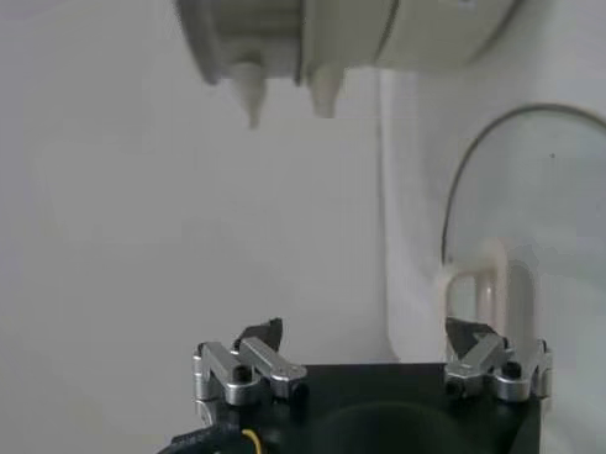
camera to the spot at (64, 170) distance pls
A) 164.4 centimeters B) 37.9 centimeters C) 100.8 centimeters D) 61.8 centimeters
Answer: D)
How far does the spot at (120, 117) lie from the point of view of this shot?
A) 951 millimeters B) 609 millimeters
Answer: B)
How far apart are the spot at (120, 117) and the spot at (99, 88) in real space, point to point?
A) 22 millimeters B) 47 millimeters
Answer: B)
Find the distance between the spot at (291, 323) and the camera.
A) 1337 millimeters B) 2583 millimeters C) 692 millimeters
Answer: C)
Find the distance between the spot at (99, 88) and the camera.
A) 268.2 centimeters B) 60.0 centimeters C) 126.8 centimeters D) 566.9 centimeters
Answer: B)
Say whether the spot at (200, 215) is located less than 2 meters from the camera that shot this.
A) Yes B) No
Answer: A)
